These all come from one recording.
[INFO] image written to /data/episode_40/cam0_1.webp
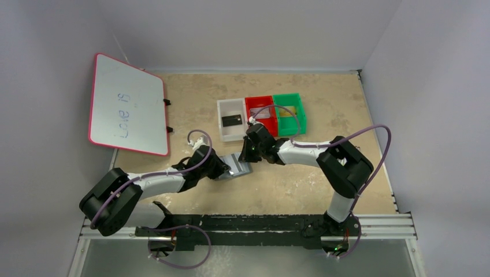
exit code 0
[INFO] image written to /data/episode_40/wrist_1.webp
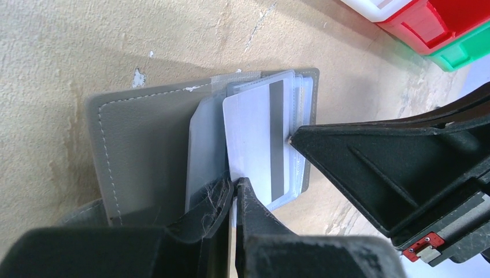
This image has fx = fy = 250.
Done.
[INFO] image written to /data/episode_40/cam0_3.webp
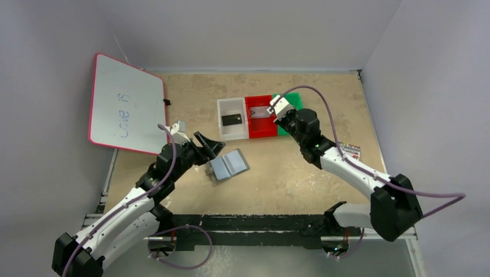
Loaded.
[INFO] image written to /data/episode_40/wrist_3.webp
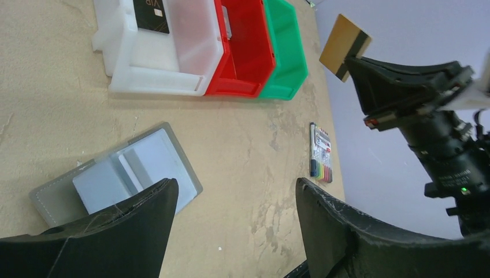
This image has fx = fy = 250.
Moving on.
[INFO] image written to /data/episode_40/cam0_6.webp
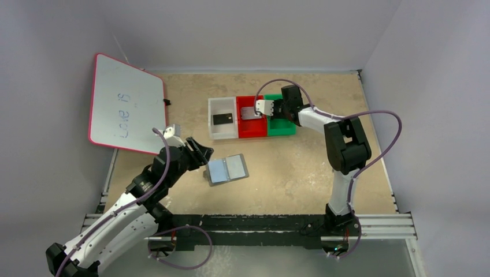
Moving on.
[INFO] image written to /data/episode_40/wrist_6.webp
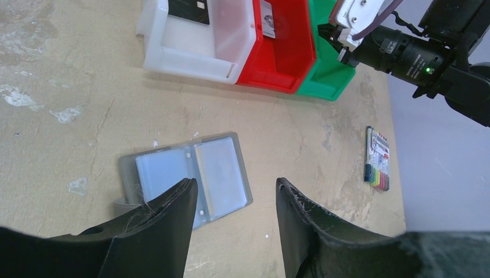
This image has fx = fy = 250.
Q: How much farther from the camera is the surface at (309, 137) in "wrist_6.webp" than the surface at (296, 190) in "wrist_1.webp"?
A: 26.9 cm
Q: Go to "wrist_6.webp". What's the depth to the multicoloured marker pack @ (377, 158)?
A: About 61.2 cm
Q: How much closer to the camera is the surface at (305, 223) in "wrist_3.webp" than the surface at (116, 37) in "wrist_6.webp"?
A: 15.1 cm
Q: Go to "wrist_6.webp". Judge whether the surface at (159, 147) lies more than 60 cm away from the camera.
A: No
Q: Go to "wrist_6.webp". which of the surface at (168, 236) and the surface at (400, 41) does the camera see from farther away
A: The surface at (400, 41)
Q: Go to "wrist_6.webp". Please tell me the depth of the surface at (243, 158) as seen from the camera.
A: About 36.2 cm
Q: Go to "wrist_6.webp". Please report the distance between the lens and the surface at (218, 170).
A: About 32.1 cm
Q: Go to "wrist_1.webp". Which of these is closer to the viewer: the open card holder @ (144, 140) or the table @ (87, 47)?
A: The table
